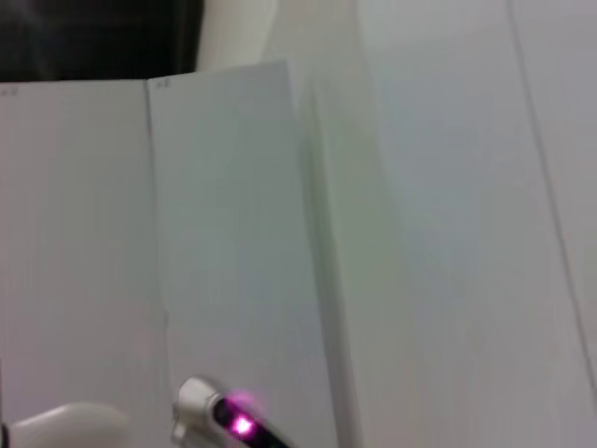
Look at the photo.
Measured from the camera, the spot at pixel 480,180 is 70 cm away.
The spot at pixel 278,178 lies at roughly 141 cm from the camera.
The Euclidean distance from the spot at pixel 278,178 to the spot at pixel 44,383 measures 71 cm.
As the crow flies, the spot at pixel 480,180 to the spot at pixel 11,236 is 111 cm.
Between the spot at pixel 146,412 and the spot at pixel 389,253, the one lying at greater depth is the spot at pixel 146,412.
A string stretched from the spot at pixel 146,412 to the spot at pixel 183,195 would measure 51 cm.
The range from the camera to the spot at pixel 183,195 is 140 cm.
